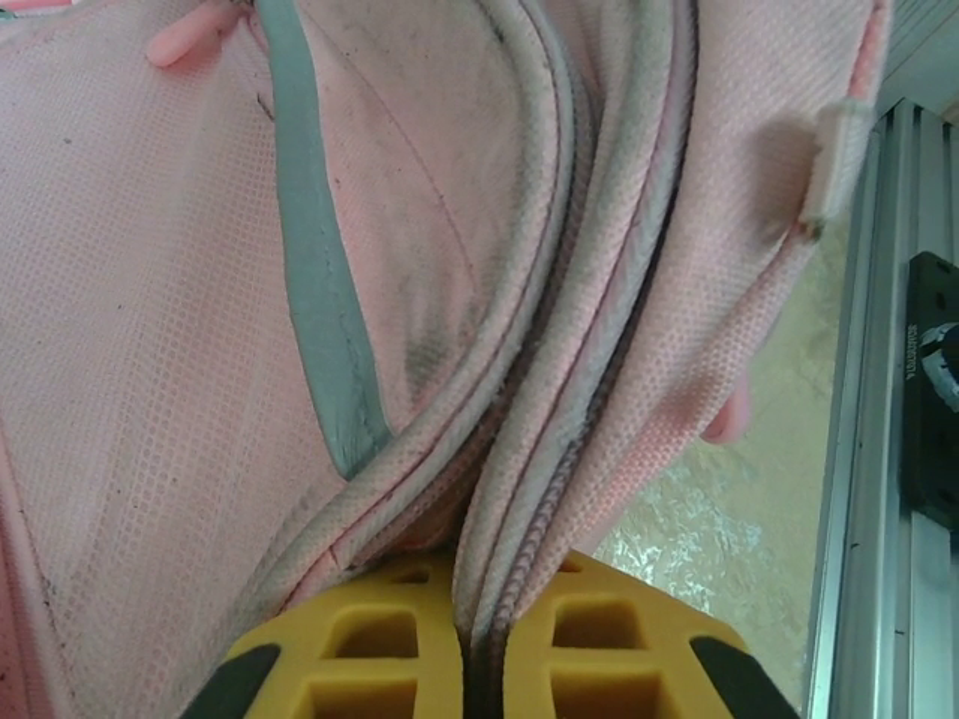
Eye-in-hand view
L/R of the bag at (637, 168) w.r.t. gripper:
right
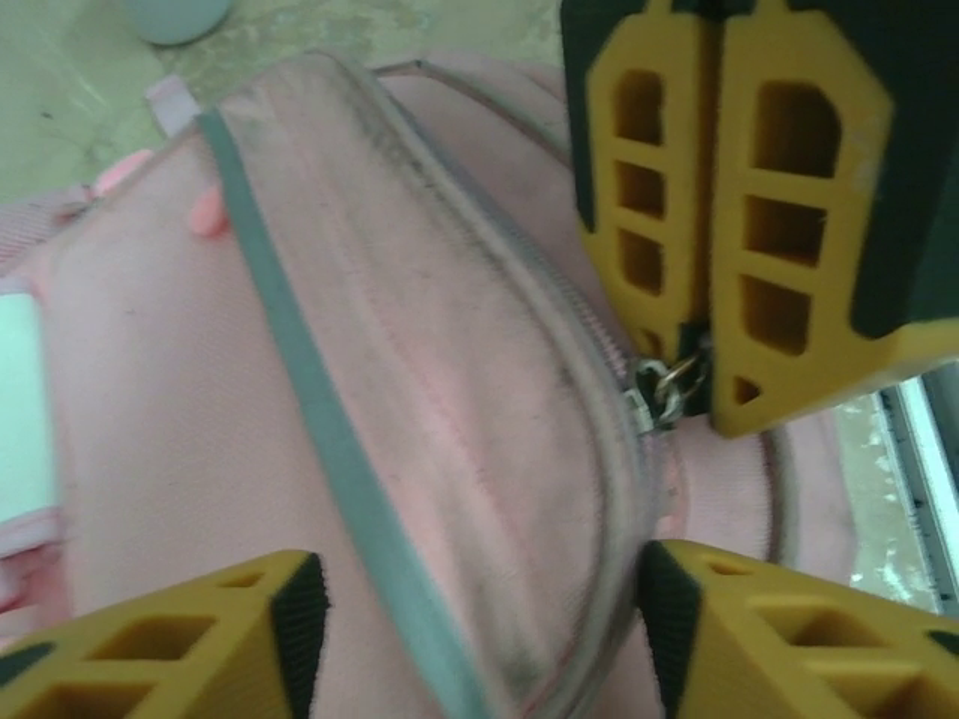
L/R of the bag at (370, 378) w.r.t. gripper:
left
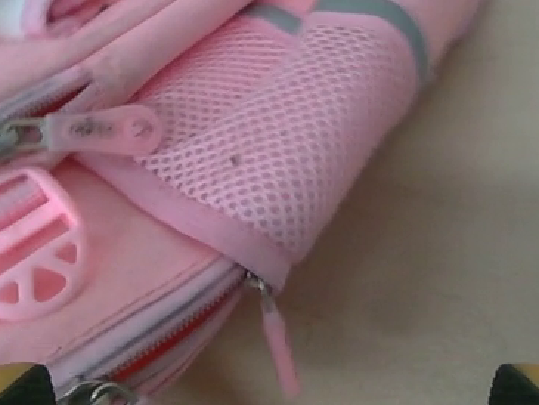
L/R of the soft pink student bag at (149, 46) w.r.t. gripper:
left
